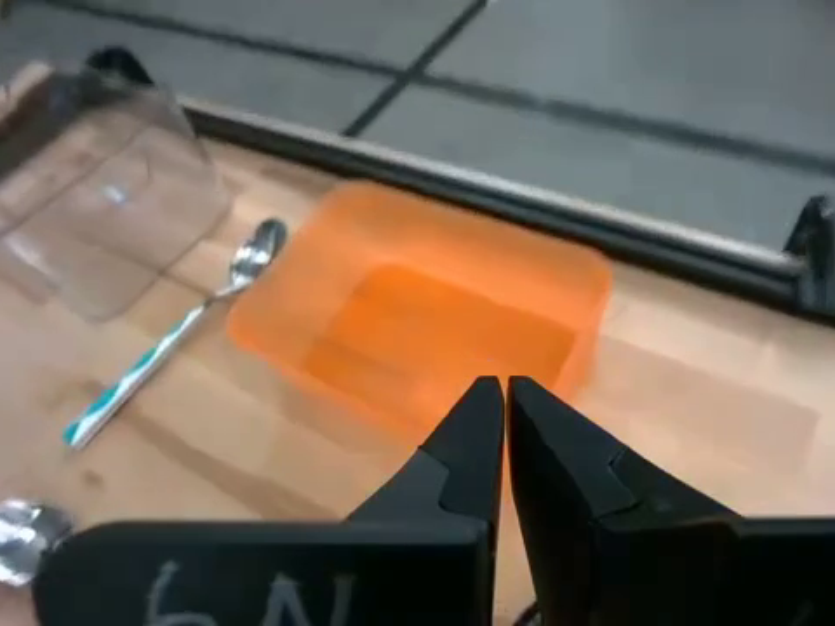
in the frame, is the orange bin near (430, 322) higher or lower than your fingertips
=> Higher.
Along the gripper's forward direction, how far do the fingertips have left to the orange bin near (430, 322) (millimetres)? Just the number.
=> 242
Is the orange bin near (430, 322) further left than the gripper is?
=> Yes.
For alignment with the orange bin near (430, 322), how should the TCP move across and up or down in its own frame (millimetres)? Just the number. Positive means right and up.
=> -30, -81
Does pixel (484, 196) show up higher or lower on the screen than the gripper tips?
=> Higher.
